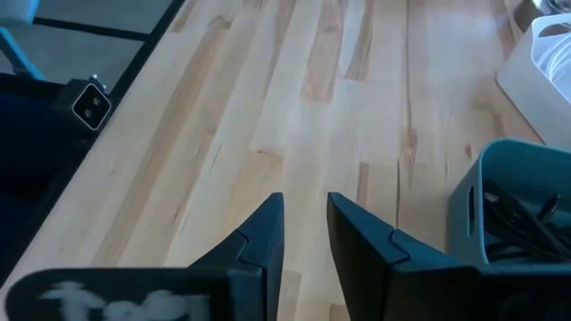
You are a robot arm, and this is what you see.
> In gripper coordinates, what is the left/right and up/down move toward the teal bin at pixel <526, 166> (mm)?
right 219; down 48
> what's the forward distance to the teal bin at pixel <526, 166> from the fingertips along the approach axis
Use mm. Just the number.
158
